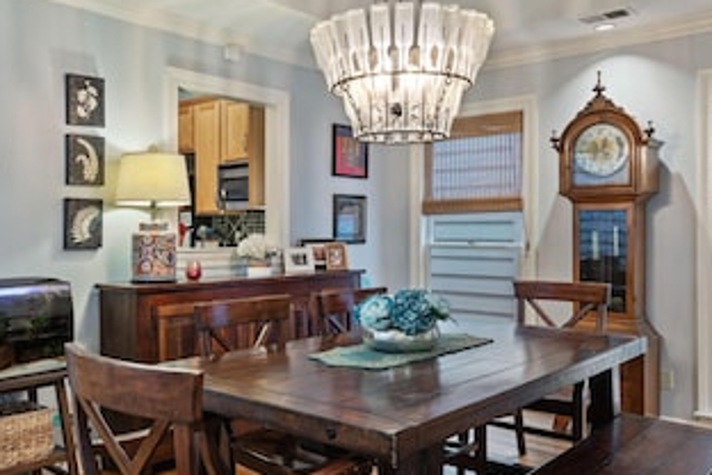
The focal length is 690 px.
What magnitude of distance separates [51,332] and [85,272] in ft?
2.10

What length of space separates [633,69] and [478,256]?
64.2 inches

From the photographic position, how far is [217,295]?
3.73 m

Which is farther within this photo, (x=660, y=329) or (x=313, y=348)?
(x=660, y=329)

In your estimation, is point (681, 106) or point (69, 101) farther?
point (681, 106)

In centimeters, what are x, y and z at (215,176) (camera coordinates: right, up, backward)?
(-119, 51, -562)

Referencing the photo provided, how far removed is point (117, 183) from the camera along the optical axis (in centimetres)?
363

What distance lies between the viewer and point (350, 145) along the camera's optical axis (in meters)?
5.21

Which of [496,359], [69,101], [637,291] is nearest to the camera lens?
[496,359]

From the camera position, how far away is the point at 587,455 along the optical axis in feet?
8.21

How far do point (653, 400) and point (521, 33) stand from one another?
2.41 m

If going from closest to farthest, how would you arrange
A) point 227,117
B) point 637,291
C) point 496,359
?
point 496,359
point 637,291
point 227,117

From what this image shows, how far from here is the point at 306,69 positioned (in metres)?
4.93

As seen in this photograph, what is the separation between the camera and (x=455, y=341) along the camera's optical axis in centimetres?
284

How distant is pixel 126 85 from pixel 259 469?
233 centimetres

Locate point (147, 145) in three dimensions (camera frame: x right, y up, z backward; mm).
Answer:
(-1206, 532, -3810)

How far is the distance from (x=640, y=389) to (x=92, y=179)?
3.25 m

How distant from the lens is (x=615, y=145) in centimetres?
438

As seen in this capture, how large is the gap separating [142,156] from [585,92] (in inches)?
116

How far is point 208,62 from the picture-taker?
4.18m

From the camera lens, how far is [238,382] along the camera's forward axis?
209cm

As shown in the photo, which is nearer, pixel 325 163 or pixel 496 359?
pixel 496 359

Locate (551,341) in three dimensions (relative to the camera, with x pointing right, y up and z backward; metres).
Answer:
(0.79, -0.43, -2.95)
